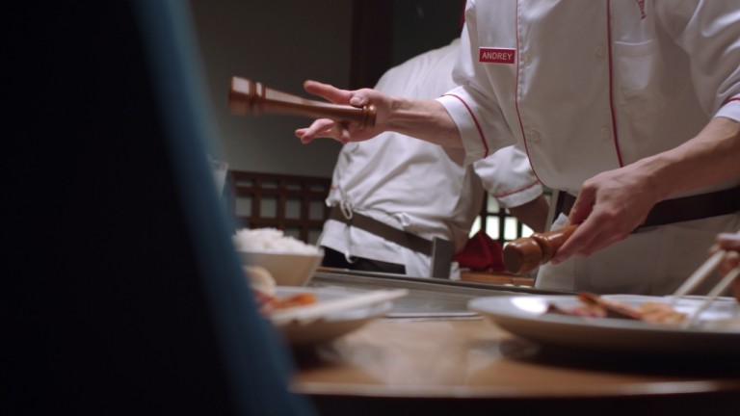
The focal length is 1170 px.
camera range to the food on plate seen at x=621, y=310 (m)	1.21
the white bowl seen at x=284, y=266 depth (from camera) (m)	1.50
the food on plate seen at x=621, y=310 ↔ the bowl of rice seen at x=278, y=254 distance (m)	0.46
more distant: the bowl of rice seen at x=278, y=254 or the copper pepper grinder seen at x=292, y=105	copper pepper grinder
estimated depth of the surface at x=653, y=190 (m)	1.79
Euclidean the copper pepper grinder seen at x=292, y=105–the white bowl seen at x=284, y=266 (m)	0.41
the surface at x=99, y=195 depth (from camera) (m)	0.86
